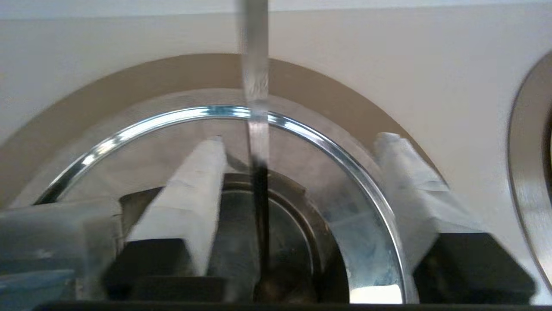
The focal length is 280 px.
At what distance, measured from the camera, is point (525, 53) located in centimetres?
22.8

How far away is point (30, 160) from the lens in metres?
0.165

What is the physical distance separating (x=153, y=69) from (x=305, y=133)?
0.364 ft

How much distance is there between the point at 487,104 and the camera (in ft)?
0.692

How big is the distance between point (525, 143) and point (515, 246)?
3.00 inches

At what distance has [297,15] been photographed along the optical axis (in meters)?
0.216

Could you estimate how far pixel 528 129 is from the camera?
20.7 cm

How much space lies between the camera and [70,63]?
187 mm

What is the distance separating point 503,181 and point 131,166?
0.247 meters

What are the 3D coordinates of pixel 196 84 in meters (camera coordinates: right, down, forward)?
(-0.054, -0.050, 0.188)

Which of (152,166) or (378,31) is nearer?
(152,166)

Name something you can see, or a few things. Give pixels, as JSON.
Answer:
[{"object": "handle", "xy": [255, 65]}]

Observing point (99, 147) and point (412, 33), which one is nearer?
point (99, 147)

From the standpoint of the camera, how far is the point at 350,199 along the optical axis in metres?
0.179

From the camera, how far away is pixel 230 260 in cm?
11.9

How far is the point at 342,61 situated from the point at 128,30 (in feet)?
0.510

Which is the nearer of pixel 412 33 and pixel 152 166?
pixel 152 166

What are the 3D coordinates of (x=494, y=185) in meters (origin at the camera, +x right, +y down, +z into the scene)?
(0.151, 0.018, 0.193)
